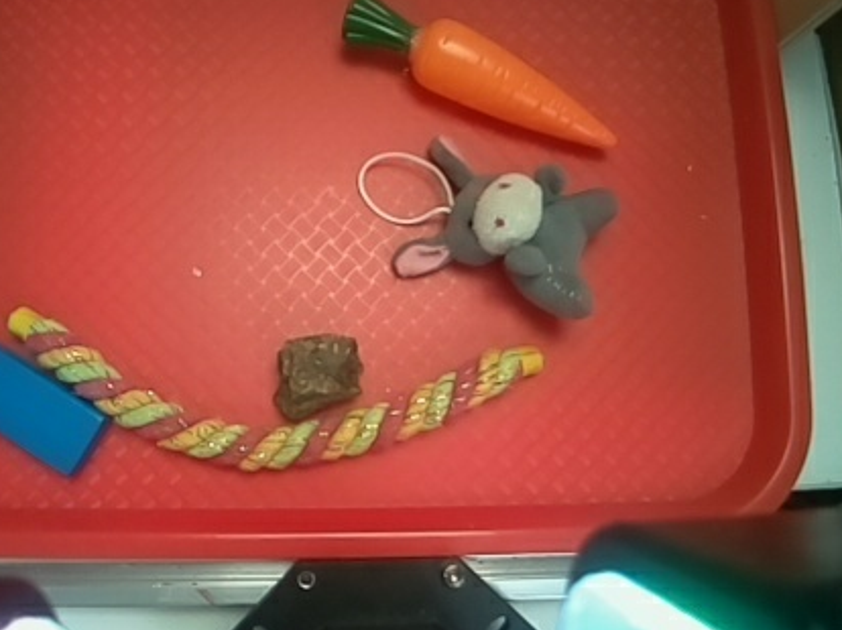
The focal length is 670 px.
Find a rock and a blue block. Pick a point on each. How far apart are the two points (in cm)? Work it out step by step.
Rock: pixel (318, 379), depth ≈ 26.6 cm
Blue block: pixel (31, 411), depth ≈ 27.3 cm
Offset in the image plane ≈ 11.9 cm
Depth offset = 27.3 - 26.6 = 0.7 cm
Straight-line distance = sqrt(offset in the image plane^2 + depth offset^2) = sqrt(11.9^2 + 0.7^2) = 11.9 cm
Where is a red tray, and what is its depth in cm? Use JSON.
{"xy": [116, 90], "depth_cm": 29.3}
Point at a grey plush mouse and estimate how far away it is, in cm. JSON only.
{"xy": [523, 230], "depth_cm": 25.8}
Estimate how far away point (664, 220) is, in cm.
29.7
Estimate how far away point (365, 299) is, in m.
0.291
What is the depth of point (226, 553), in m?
0.273
